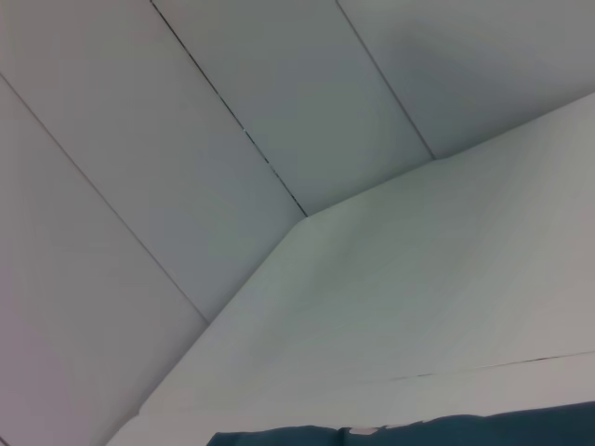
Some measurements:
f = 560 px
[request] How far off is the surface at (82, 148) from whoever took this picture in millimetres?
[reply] 1005 mm
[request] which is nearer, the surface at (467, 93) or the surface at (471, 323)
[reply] the surface at (471, 323)
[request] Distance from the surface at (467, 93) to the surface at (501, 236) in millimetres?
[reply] 402 mm
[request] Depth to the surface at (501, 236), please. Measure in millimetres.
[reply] 663 mm
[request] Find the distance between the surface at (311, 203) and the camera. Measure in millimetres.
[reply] 1307 mm
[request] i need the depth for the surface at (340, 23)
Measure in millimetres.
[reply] 1027 mm
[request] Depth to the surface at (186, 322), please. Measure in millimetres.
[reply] 1062 mm
